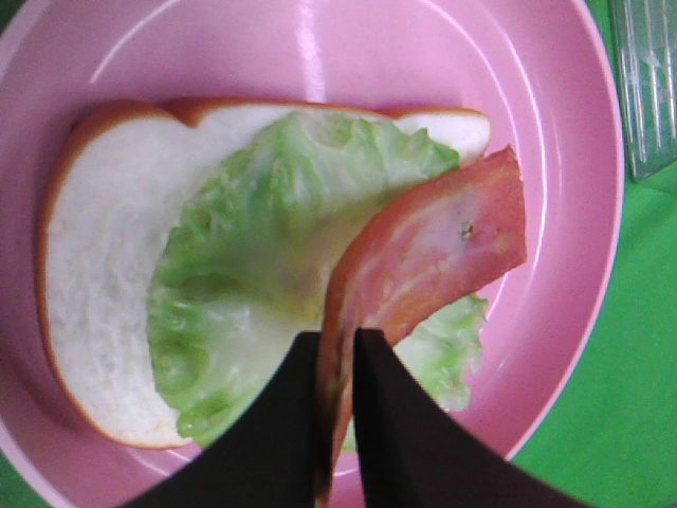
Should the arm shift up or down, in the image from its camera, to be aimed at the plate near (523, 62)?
Up.

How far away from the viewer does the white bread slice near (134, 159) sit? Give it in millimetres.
About 126 mm.

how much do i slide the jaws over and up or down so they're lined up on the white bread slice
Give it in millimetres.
Left 48 mm; up 44 mm.

